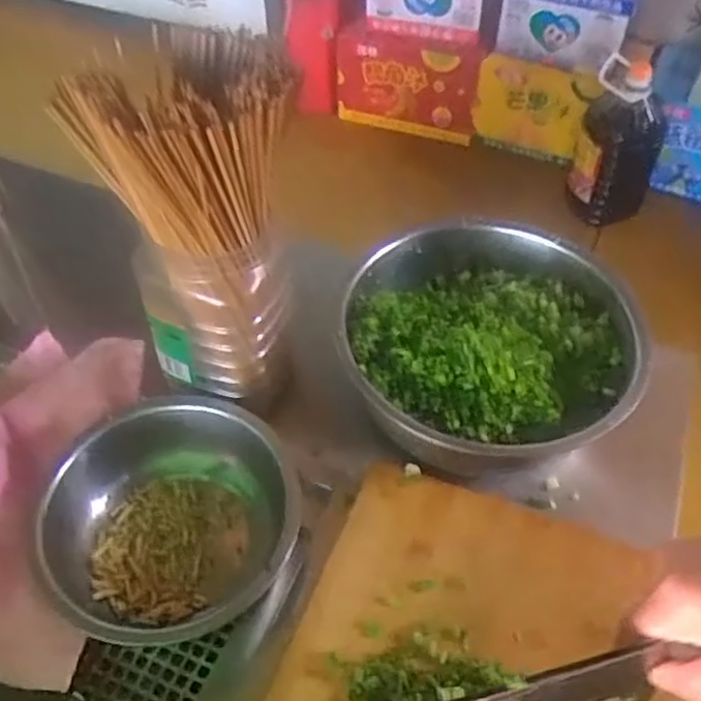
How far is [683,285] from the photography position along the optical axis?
1556mm

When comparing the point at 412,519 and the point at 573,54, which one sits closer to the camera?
the point at 412,519

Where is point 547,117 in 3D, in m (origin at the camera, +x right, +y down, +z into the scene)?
(0.471, -0.557, 1.712)

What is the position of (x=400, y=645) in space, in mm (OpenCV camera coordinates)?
(33, 194, 471)

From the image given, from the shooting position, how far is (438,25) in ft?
5.487

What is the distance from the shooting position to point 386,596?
1.666ft

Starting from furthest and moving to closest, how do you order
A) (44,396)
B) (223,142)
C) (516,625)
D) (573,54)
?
(573,54), (44,396), (516,625), (223,142)

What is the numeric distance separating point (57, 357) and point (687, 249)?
1446mm

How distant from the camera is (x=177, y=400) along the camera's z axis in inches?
22.14

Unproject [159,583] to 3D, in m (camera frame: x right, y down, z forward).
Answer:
(-0.144, 0.176, 0.541)

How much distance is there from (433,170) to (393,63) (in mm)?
287

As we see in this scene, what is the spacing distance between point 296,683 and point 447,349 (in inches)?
9.98

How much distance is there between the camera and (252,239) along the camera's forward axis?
48.1 cm

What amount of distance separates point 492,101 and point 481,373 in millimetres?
1283

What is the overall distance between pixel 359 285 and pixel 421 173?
4.518 feet

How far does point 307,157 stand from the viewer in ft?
5.678

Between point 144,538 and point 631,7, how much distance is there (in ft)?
5.007

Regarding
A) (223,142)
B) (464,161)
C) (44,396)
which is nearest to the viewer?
(223,142)

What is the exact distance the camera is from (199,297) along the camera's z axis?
499mm

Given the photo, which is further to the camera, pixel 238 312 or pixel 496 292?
pixel 496 292

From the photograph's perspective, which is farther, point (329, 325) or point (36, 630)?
point (329, 325)

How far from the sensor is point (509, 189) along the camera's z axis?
1987 mm

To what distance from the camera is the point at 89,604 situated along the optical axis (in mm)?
515
